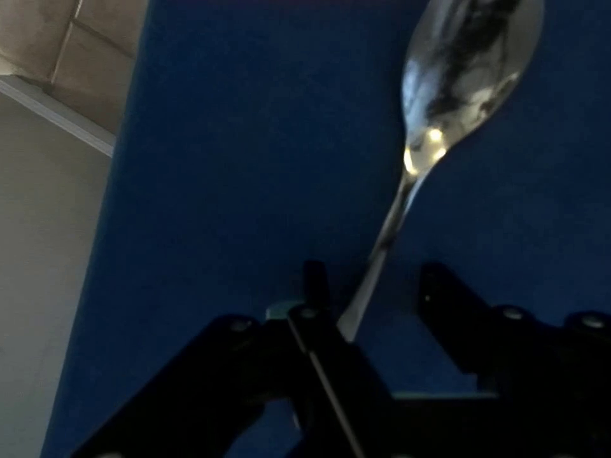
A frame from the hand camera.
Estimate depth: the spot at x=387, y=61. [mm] About 148 mm
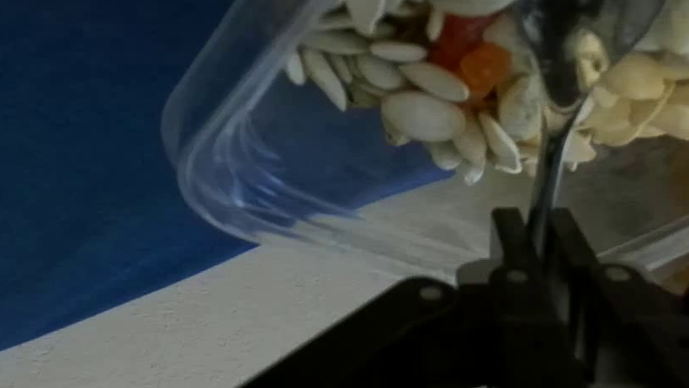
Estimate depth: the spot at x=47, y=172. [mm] About 239 mm
